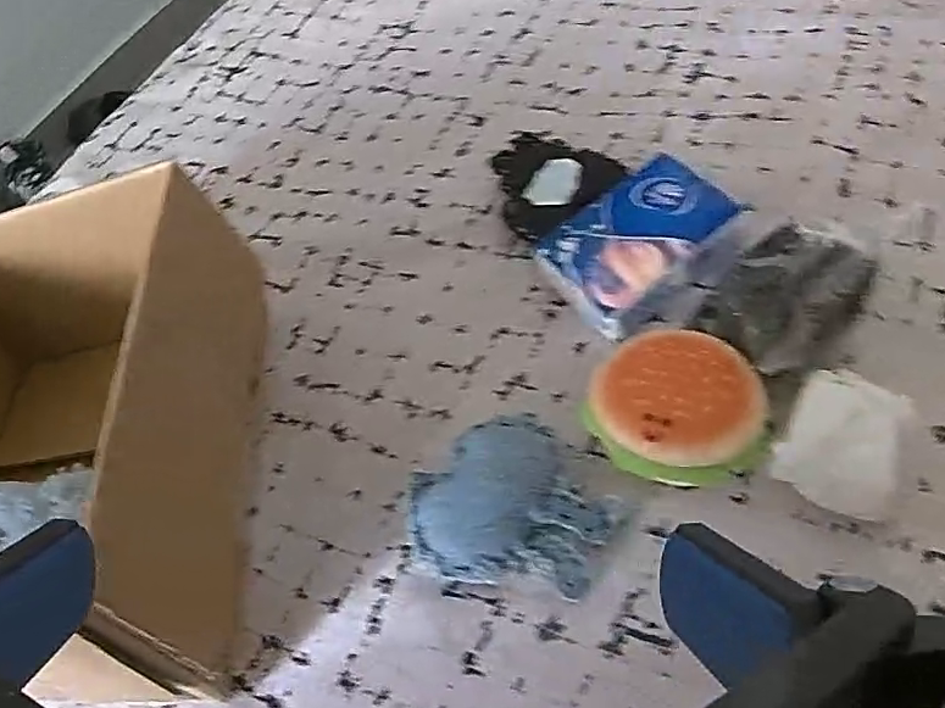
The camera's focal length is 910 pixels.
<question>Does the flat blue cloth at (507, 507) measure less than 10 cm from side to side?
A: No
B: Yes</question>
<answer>B: Yes</answer>
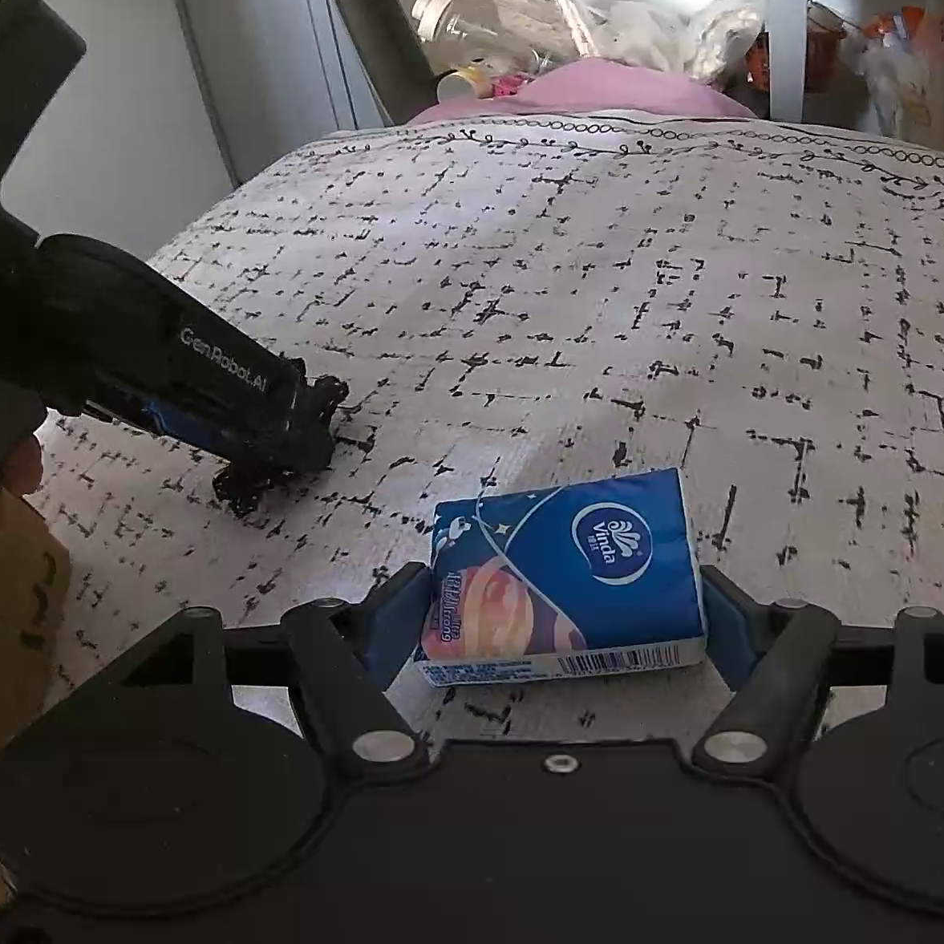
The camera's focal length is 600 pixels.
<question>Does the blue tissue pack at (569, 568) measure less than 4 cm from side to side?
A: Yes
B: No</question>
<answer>B: No</answer>
